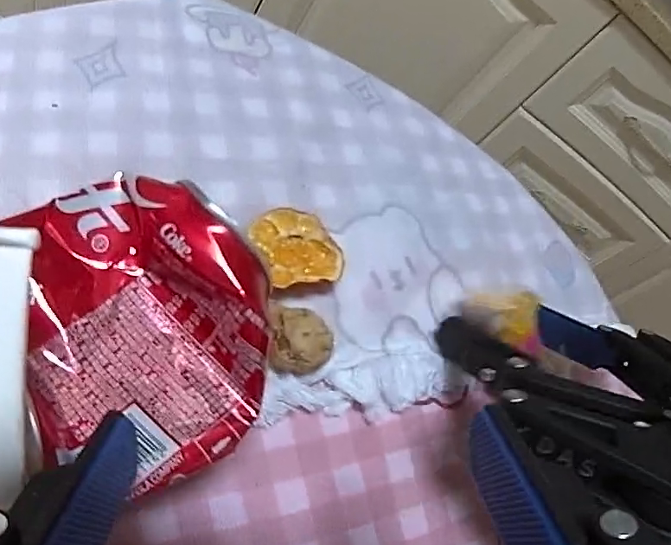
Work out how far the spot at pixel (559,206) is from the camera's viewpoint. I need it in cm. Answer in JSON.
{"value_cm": 87.8}
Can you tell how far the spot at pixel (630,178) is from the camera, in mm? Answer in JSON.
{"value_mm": 779}
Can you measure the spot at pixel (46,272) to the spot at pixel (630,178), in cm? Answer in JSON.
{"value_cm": 87.5}
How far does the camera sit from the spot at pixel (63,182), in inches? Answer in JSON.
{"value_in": 7.2}
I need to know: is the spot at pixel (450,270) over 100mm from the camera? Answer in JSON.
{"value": true}
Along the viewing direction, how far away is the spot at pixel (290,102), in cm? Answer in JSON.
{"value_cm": 25.6}
